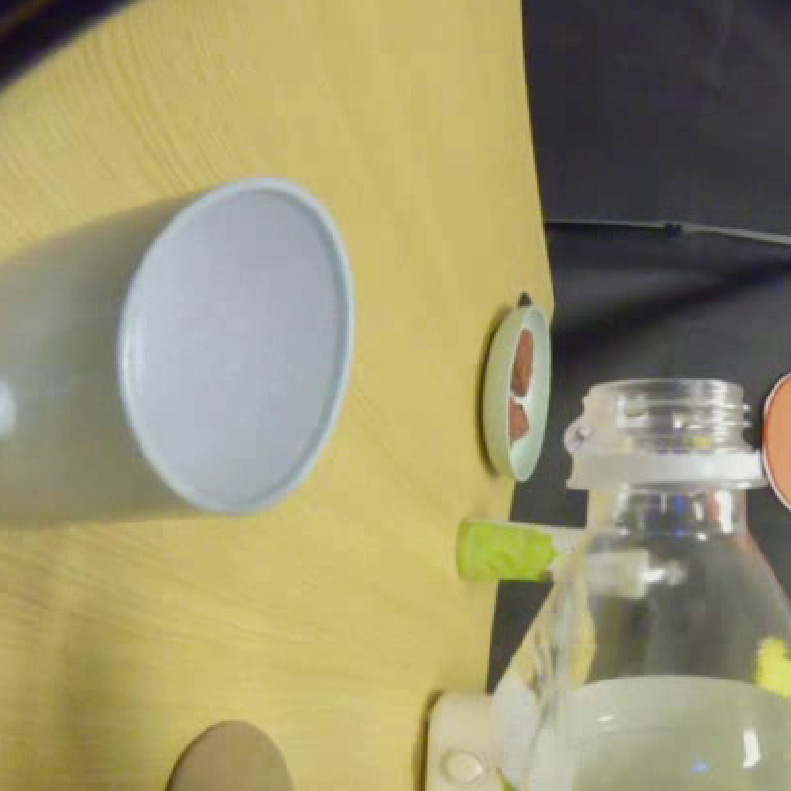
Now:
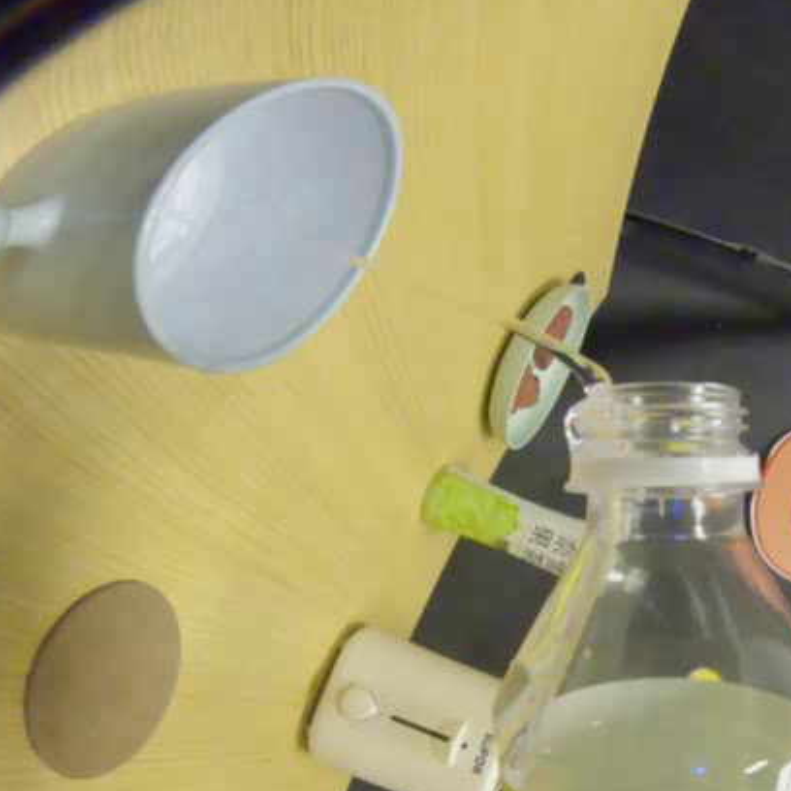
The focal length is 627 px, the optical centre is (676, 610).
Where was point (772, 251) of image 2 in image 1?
[695, 219]
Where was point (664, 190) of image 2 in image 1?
[571, 192]
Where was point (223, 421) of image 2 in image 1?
[248, 543]
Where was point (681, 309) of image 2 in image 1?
[631, 298]
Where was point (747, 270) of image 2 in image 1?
[678, 243]
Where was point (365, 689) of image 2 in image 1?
[464, 751]
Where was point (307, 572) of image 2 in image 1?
[379, 657]
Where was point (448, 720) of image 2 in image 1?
hidden
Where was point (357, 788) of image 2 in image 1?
out of view
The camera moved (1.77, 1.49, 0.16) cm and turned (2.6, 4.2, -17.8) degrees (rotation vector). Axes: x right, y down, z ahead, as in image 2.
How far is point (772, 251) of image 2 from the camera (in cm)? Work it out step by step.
In image 1: (695, 219)
Lens distortion: too large to triangulate
Depth ~ 87.8 cm
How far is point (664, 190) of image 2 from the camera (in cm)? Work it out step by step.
In image 1: (571, 192)
Lens distortion: too large to triangulate
Depth ~ 79.4 cm
